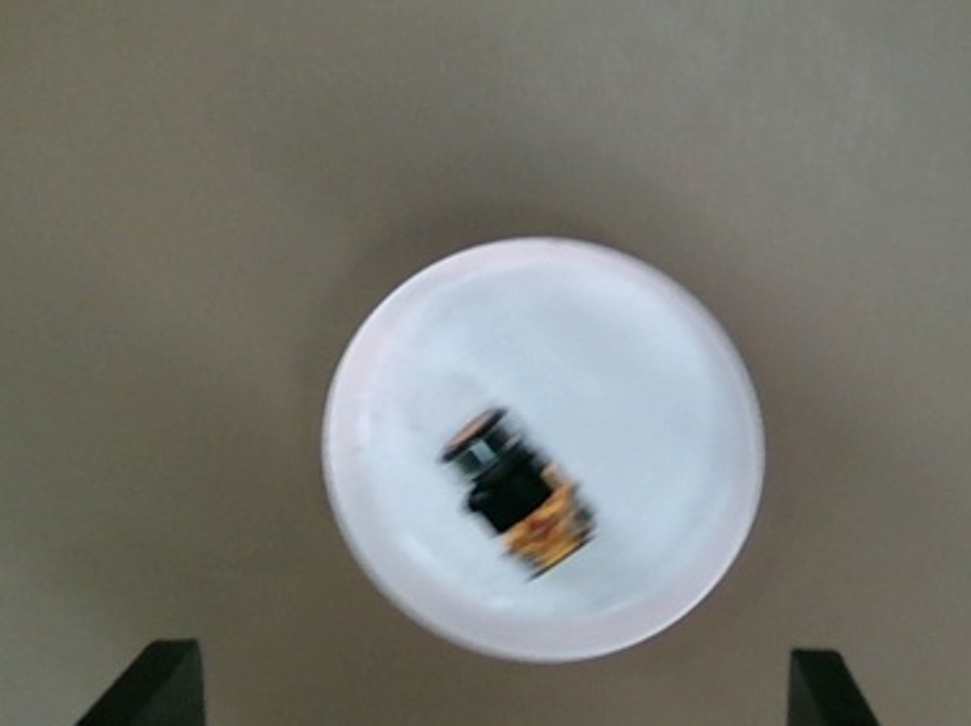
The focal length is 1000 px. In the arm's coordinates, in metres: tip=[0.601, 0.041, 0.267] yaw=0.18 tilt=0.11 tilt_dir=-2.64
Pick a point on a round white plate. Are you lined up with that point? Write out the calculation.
Round white plate: pixel (619, 377)
Where the gripper would land: (603, 357)
Gap right in the image: about 0.007 m
Gap up in the image: about -0.008 m
Image right, in the arm's axes = (cos(yaw), sin(yaw)) = (cos(0.18), sin(0.18)) = (0.984, 0.179)
Image up, in the arm's axes = (-sin(yaw), cos(yaw)) = (-0.179, 0.984)
Move = gap right * image right + gap up * image up = 0.007 * (0.984, 0.179) + (-0.008) * (-0.179, 0.984) = (0.008, -0.007) m
Goal = tip + move = (0.601, 0.041) + (0.008, -0.007) = (0.609, 0.034) m
Length of the move = sqrt(0.008^2 + (-0.007)^2) = 0.011 m
Lined up (within 0.02 m)? 0.011 < 0.02, so yes
